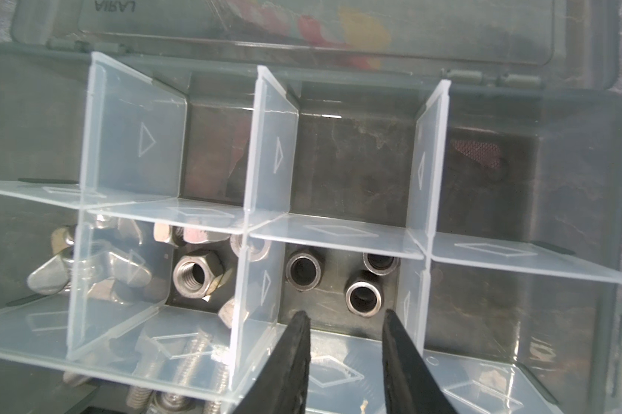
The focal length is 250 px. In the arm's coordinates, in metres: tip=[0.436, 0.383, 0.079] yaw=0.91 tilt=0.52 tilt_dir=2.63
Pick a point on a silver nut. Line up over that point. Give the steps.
Silver nut: at (198, 271)
Where the gripper would land: (349, 287)
Gap right in the picture ≈ -0.094 m
Gap up in the picture ≈ 0.004 m
Picture right, in the arm's axes = (cos(yaw), sin(yaw)) = (cos(0.91), sin(0.91)) = (0.614, 0.790)
Picture up, in the arm's axes = (-sin(yaw), cos(yaw)) = (-0.790, 0.614)
Move = gap right × picture right + gap up × picture up = -0.094 × (0.614, 0.790) + 0.004 × (-0.790, 0.614) = (-0.061, -0.072) m
Target = tip + move = (0.436, 0.383) + (-0.061, -0.072) = (0.375, 0.311) m
Distance to move = √((-0.061)² + (-0.072)²) = 0.094 m
Lined up before the move (within 0.02 m)? 0.094 ≥ 0.02, so no
